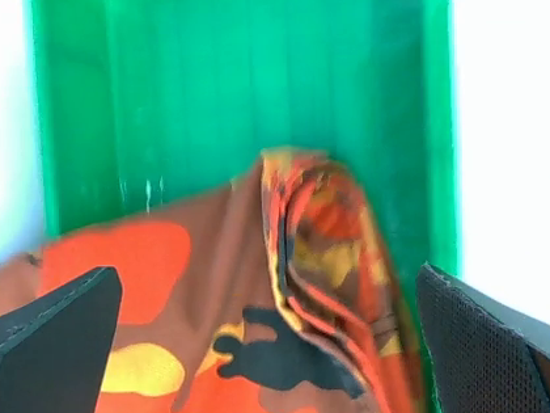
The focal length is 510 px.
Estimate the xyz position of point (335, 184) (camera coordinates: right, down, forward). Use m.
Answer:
(0.032, -0.012, 0.276)

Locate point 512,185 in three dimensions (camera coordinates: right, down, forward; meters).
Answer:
(0.119, -0.010, 0.259)

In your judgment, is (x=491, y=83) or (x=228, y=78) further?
(x=228, y=78)

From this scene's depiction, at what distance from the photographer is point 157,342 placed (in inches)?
10.61

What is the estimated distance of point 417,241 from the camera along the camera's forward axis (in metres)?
0.279

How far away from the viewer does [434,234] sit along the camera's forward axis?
8.76 inches

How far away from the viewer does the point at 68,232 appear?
12.41 inches

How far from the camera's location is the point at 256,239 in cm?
27.5

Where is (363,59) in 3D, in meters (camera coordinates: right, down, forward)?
(0.049, -0.081, 0.285)

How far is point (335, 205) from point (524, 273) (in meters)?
0.101

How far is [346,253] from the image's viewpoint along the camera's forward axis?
278mm

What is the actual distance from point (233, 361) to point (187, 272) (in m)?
0.054

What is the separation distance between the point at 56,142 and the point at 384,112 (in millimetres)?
198

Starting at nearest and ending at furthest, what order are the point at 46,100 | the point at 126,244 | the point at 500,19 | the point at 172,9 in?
the point at 500,19 → the point at 126,244 → the point at 46,100 → the point at 172,9

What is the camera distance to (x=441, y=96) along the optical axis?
21.5cm

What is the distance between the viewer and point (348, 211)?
27.9 centimetres

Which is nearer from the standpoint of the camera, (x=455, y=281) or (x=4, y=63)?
(x=455, y=281)

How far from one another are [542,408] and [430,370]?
0.178m

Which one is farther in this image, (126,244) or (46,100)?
(46,100)

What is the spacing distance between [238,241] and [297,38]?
12.4 cm

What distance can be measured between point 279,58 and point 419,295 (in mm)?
198

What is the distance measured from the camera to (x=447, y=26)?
21.2cm

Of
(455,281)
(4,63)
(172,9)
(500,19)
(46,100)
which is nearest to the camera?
(455,281)
